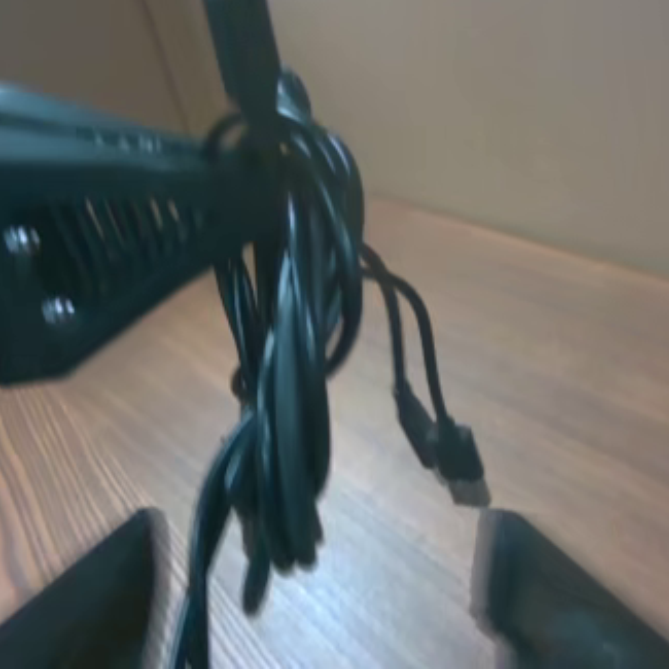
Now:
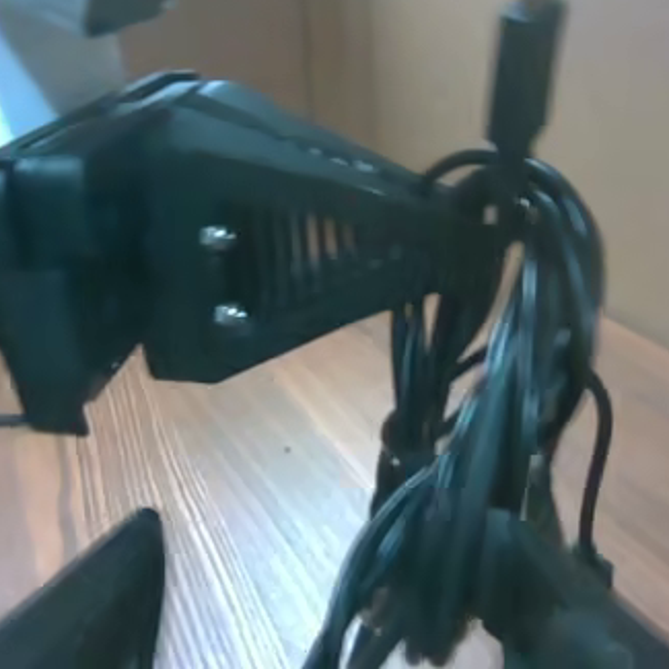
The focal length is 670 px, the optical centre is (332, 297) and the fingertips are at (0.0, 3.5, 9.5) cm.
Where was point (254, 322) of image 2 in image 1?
[84, 312]
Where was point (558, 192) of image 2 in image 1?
[310, 133]
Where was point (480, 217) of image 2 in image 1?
[260, 168]
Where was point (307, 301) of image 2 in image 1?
[131, 281]
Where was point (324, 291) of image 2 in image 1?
[144, 267]
